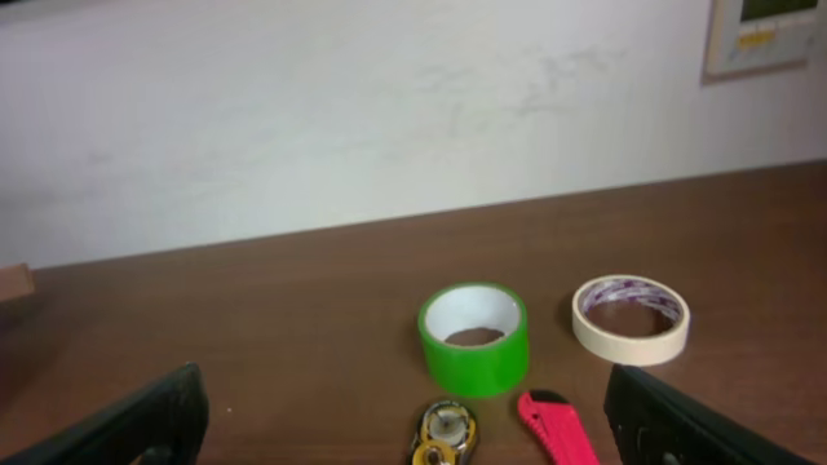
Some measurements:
**Which way is the red box cutter from the hand, and how far along each of the hand's axes?**
0.096 meters to the right, 0.167 meters down, 0.144 meters forward

**lateral offset of the green roll from the gripper fingers?**
0.049 meters to the right

**What distance along the pointing axis separates the jaws from the green roll?**
0.176 meters

